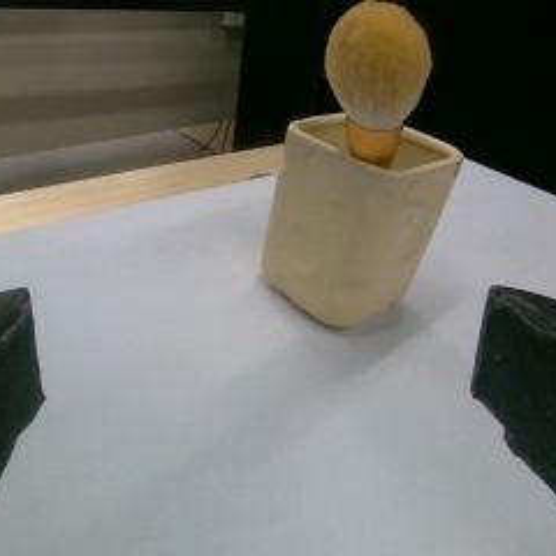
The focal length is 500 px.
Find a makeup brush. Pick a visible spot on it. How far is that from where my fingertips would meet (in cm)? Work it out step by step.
Where the fingertips would meet: at (247, 311), depth ≈ 11.4 cm
Makeup brush: at (378, 59), depth ≈ 20.2 cm
Ahead = object depth - fingertip depth = 20.2 - 11.4 = 8.8 cm
Right of the fingertips ≈ 6.1 cm
Down from the fingertips ≈ -9.6 cm
Straight-line distance = √(ahead² + right² + down²) = √(8.8² + 6.1² + (-9.6)²) = 14.4 cm
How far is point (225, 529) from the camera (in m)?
0.20
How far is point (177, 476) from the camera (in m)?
0.22
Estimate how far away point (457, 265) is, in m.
0.40
